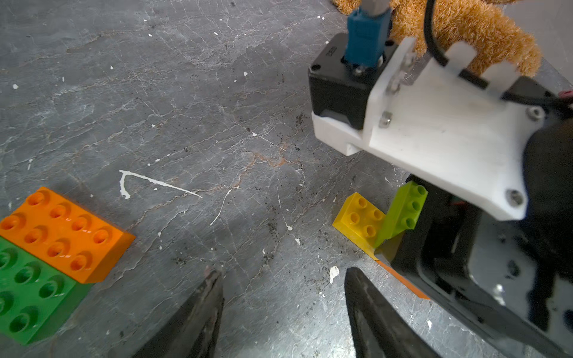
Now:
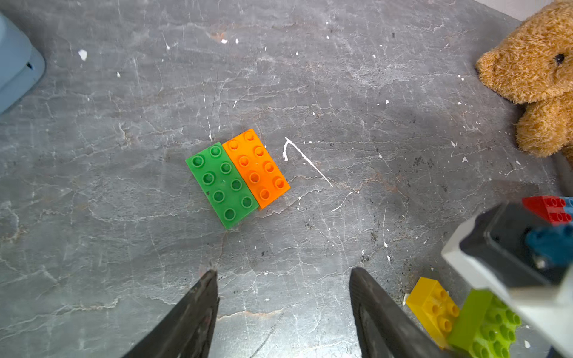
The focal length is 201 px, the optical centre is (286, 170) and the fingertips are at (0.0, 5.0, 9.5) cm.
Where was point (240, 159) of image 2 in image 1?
[29, 236]
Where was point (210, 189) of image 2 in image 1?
out of view
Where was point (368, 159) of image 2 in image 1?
[240, 144]
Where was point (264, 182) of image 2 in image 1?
[75, 247]
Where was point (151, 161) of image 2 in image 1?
out of view
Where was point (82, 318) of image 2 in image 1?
out of view
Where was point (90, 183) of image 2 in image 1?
out of view
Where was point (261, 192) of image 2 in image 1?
[70, 264]
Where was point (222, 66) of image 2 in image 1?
out of view
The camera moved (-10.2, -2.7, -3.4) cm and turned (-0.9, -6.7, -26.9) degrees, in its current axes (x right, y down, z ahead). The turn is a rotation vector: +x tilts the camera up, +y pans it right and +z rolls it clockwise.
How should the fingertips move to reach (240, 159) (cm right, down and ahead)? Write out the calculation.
Match in image 1: (29, 236)
Lens distortion: small
Without the rotation = (29, 236) rotated by (0.9, 6.7, 26.9) degrees = (82, 122)
Disparity in x = 82 - 240 = -158 px
Pixels from centre = 82 - 286 = -204 px
Depth = (focal length * move right - pixels from centre * move ahead) / disparity = (201 * (-10.2) - (-204) * (-3.4)) / (-158) = (-2050.2 - 693.6) / (-158) = -2743.8 / (-158) = 17.4 cm
Right of the camera = (x - centre x) * depth / focal length = (240 - 286) * 17.4 / 201 = -4.0 cm
Down from the camera = (y - centre y) * depth / focal length = (159 - 170) * 17.4 / 201 = -1.0 cm
From the fingertips = (right, down, depth) - fingertips = (-4.0, -1.0, 17.4) - (0.0, 5.0, 9.5) = (-4.0, -6.0, 7.9) cm
Between the fingers? no
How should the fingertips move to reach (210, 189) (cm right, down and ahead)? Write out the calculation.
Match in image 1: out of view, so can't triangulate
Depth: about 16.2 cm
Right of the camera = (x - centre x) * depth / focal length = (210 - 286) * 16.2 / 201 = -6.1 cm
Down from the camera = (y - centre y) * depth / focal length = (189 - 170) * 16.2 / 201 = 1.5 cm
From the fingertips = (right, down, depth) - fingertips = (-6.1, 1.5, 16.2) - (0.0, 5.0, 9.5) = (-6.1, -3.5, 6.7) cm
Between the fingers? no
